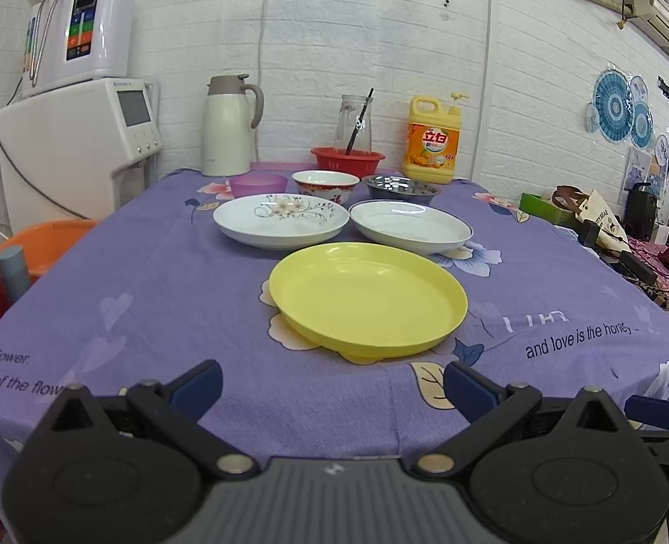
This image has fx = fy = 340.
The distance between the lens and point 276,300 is 272 mm.
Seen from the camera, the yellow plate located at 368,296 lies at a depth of 324 mm.
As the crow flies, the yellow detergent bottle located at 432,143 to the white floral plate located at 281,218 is 545 mm.
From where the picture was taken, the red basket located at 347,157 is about 751 mm away.
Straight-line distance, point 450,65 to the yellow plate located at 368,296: 874 mm.
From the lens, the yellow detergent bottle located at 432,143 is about 836 mm away.
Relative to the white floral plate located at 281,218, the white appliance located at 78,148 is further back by 99 mm.
